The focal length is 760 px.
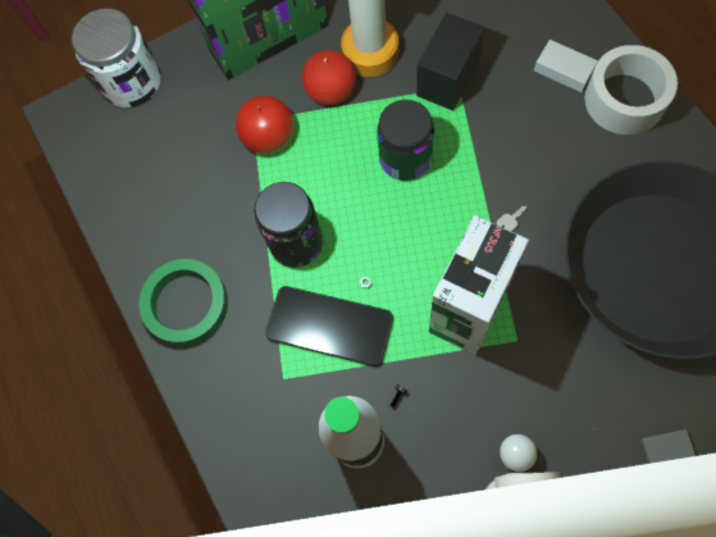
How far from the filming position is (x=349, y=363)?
0.908 m

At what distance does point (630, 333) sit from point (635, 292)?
0.051 meters

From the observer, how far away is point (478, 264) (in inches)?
30.33

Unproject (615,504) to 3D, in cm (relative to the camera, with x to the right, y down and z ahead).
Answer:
(12.1, 11.0, 36.1)

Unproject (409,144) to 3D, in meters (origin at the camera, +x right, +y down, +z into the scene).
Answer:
(0.060, -0.145, 0.886)

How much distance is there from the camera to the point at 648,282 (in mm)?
913

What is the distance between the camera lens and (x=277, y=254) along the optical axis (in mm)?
908

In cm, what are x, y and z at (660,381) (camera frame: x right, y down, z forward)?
(34.6, 12.9, 88.0)

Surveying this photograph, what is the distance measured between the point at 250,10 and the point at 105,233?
1.107ft

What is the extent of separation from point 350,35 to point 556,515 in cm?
78.2

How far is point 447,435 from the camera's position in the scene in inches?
34.46

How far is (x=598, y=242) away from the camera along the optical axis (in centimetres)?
93.2

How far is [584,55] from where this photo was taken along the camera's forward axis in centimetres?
99.4

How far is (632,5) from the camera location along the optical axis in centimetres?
176.4

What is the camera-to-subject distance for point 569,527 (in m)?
0.360

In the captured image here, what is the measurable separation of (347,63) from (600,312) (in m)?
0.438
